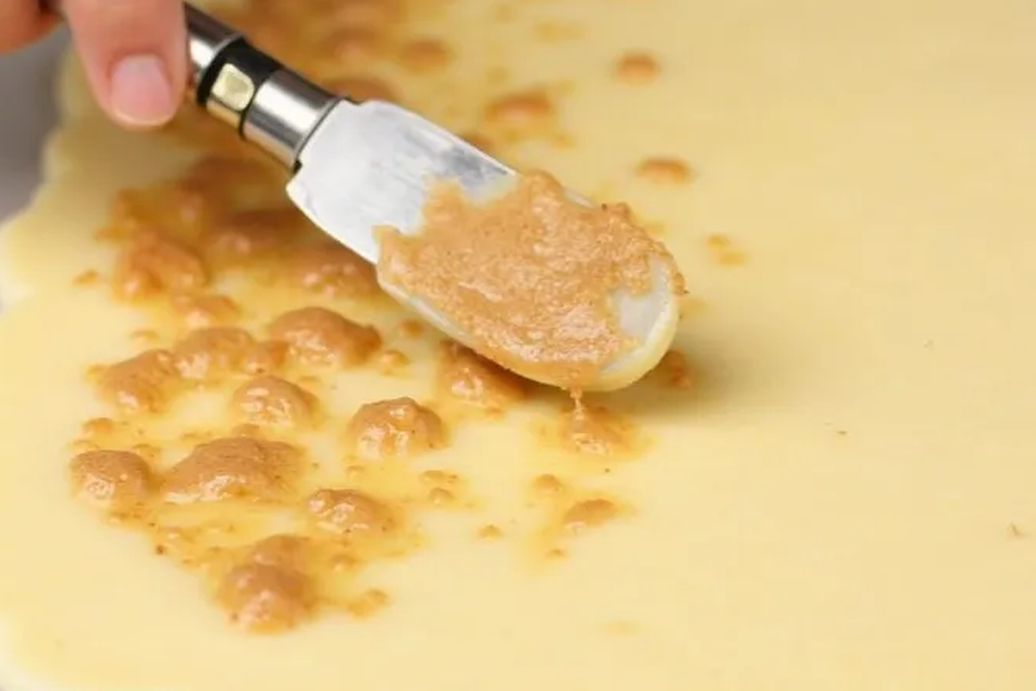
How far does the camera sit from the metal ferrule at (285, 115)? (Unit: inches) Roughly is fine.
Answer: 20 inches.
For a 0.96 inches opening, is the metal ferrule at (285, 115) narrow enough?
Answer: Yep.
Work out how far the offset spatula at (347, 152) is from the camera's viewpoint. (Unit: inches) Roughly is fine.
Answer: 20 inches.
